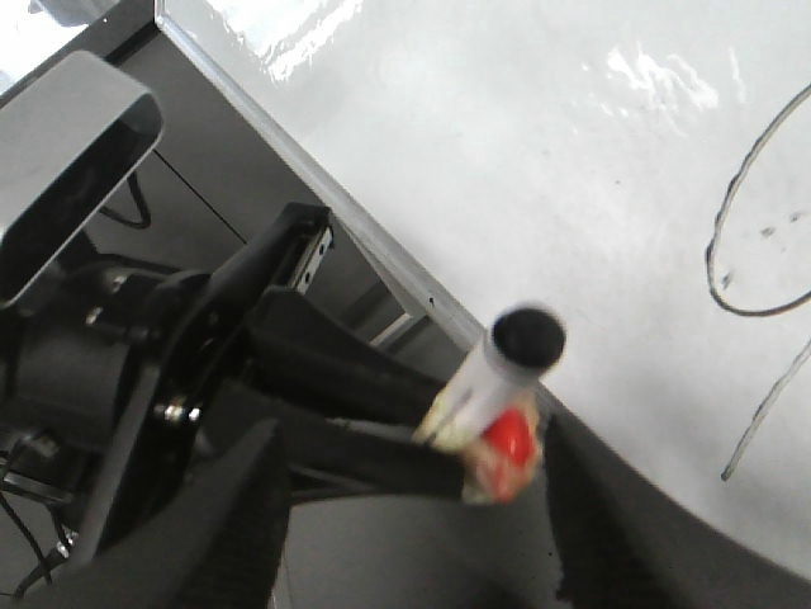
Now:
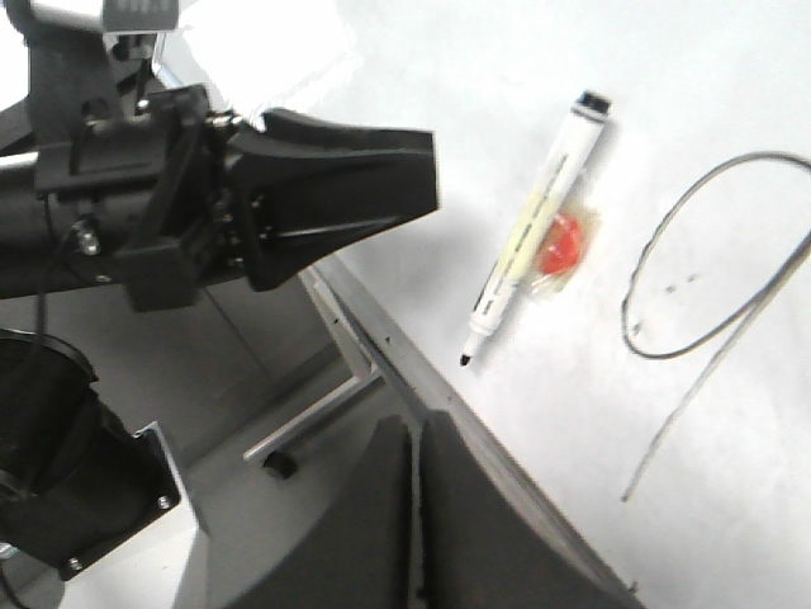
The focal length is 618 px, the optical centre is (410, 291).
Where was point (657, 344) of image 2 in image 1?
[753, 298]
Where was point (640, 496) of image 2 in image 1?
[745, 473]
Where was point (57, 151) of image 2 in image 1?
moved
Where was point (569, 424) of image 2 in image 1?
[650, 392]
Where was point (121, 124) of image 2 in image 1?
moved
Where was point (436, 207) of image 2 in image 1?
moved
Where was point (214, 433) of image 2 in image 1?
hidden
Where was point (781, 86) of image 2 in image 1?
out of view
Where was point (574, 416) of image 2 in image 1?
[656, 383]
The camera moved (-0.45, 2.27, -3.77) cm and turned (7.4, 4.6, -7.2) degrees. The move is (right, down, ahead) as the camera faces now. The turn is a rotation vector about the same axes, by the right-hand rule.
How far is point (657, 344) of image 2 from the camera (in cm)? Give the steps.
Same point in image 1: (753, 298)
Lens distortion: small
Without the rotation = (753, 298) rotated by (-7.4, -4.6, 7.2) degrees = (687, 415)
Parallax in y = 415 − 344 = 71 px
Pixels from centre = 415 − 291 = 124 px
Depth = (focal length × move down − pixels from centre × move ahead) ÷ parallax = (618 × 2.27 − 124 × (-3.77)) ÷ 71 = (1402.86 − (-467.48)) ÷ 71 = 1870.34 ÷ 71 = 26.3 cm
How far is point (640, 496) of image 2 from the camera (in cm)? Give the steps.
Same point in image 1: (745, 473)
Lens distortion: small
Without the rotation = (745, 473) rotated by (-7.4, -4.6, 7.2) degrees = (668, 593)
Parallax in y = 593 − 496 = 97 px
Pixels from centre = 593 − 291 = 302 px
Depth = (focal length × move down − pixels from centre × move ahead) ÷ parallax = (618 × 2.27 − 302 × (-3.77)) ÷ 97 = (1402.86 − (-1138.54)) ÷ 97 = 2541.4 ÷ 97 = 26.2 cm
